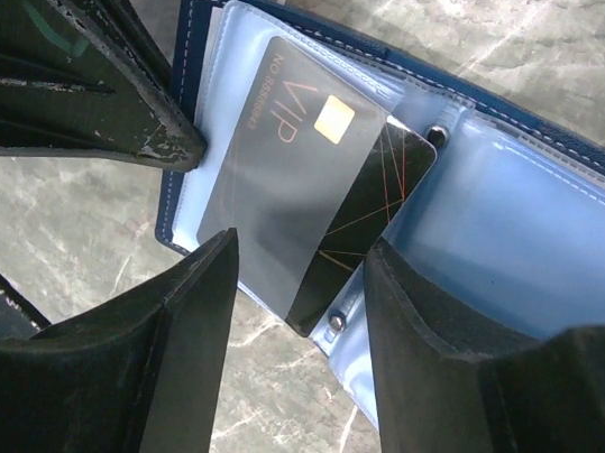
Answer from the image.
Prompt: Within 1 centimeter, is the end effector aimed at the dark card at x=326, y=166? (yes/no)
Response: No

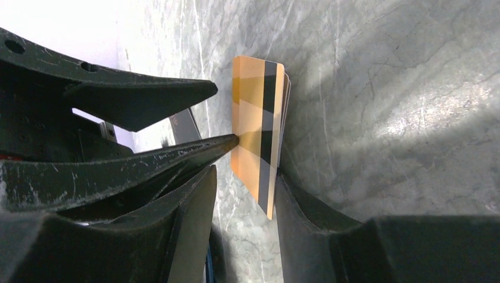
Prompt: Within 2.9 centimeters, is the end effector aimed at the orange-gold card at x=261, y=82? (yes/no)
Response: No

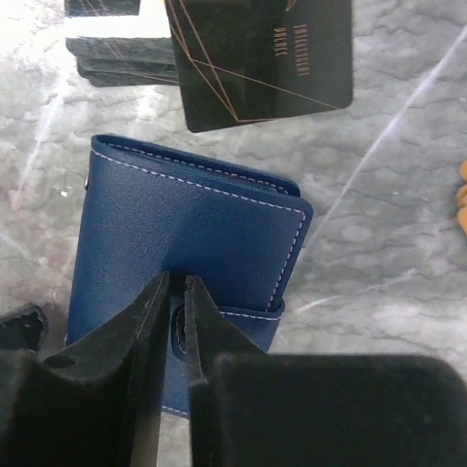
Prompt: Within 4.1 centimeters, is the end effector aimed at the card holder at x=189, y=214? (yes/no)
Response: Yes

